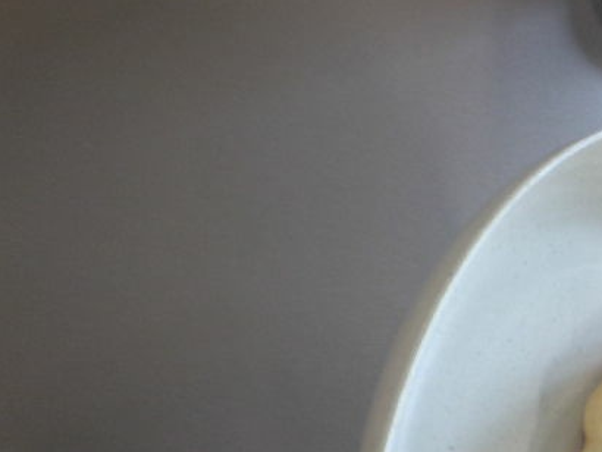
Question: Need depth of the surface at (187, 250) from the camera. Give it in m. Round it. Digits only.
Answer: 0.24

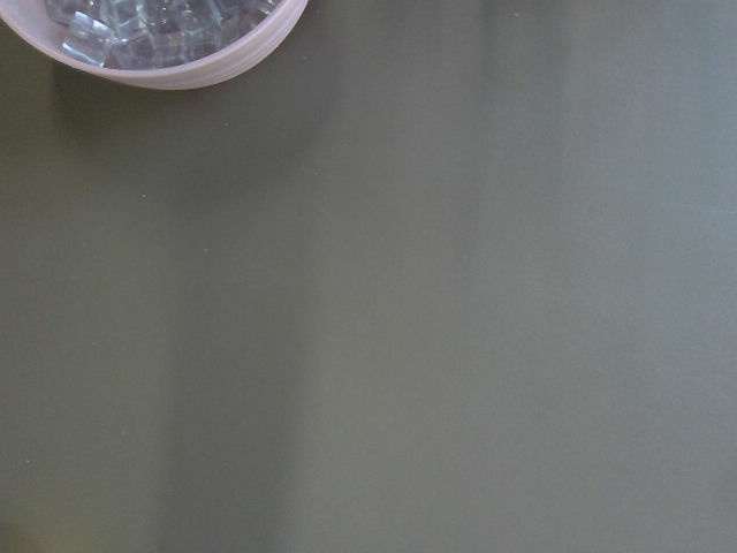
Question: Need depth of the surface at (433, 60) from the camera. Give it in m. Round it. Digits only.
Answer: 0.36

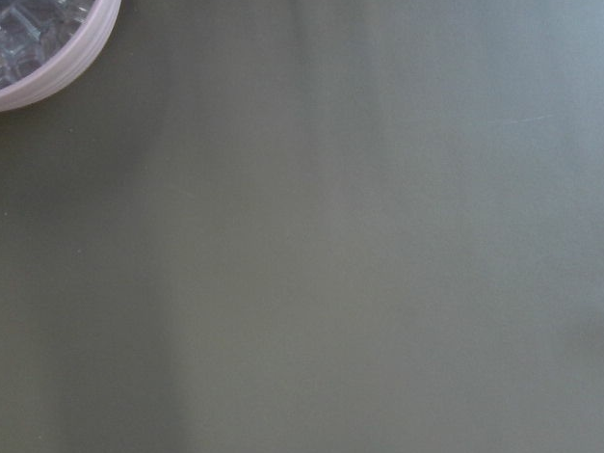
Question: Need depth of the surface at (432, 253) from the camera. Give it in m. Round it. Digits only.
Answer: 0.34

